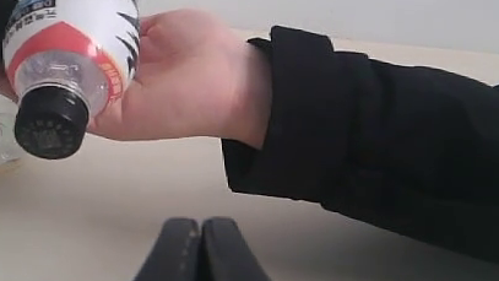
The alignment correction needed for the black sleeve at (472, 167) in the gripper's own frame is 13.9 centimeters to the right and 6.8 centimeters down.
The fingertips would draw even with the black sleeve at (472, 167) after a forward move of 16.7 centimeters.
